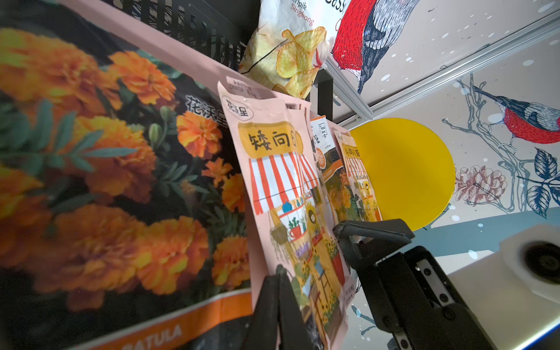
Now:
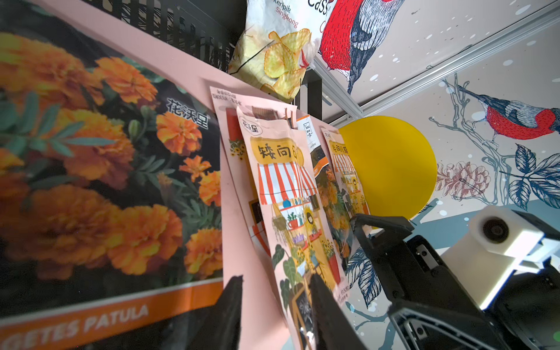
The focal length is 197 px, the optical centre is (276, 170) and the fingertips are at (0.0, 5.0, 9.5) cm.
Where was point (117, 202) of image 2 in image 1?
[142, 218]
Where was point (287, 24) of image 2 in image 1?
[302, 22]
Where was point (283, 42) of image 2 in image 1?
[296, 41]
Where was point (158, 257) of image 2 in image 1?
[187, 272]
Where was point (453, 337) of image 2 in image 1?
out of view
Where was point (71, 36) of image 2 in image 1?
[80, 28]
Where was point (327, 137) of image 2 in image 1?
[340, 139]
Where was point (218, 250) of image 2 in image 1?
[245, 259]
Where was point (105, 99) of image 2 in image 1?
[123, 102]
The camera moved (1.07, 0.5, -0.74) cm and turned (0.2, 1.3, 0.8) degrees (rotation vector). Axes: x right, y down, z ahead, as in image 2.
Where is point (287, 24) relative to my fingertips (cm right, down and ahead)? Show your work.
Match in image 1: (302, 22)
Lens distortion: small
Corrected for the turn = (302, 22) rotated by (-0.2, -1.3, -0.8) degrees = (295, 23)
Shift in x = 295 - 287 = 8 px, too small to triangulate
Depth by eye ≈ 22.9 cm
Right of the camera ≈ 1.3 cm
Down from the camera ≈ -15.9 cm
Offset = (right, down, depth) - fingertips = (1.3, -15.9, 22.9) - (0.0, 5.0, 9.5) = (1.3, -20.9, 13.4) cm
Would the fingertips close on that exact spot? no
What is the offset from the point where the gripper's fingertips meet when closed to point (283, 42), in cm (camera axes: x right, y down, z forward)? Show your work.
Match in image 1: (296, 41)
Lens distortion: small
Corrected for the turn = (296, 41) rotated by (-0.2, -1.3, -0.8) degrees = (290, 42)
Shift in x = 290 - 283 = 7 px, too small to triangulate
Depth by eye ≈ 24.7 cm
Right of the camera ≈ 0.8 cm
Down from the camera ≈ -15.1 cm
Offset = (right, down, depth) - fingertips = (0.8, -15.1, 24.7) - (0.0, 5.0, 9.5) = (0.8, -20.1, 15.2) cm
Would the fingertips close on that exact spot? no
